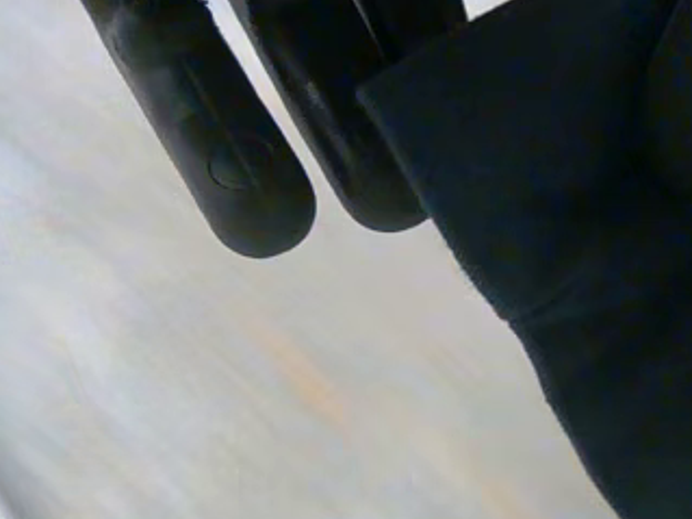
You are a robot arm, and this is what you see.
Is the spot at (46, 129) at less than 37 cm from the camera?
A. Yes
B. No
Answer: B
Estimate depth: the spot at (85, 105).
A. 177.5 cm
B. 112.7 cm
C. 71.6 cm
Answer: C
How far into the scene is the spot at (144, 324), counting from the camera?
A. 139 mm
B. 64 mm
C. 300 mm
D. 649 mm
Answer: D
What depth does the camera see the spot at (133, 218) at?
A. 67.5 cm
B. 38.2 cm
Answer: A
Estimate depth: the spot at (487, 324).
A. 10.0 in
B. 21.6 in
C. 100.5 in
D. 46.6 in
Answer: B
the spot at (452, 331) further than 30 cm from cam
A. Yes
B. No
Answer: A
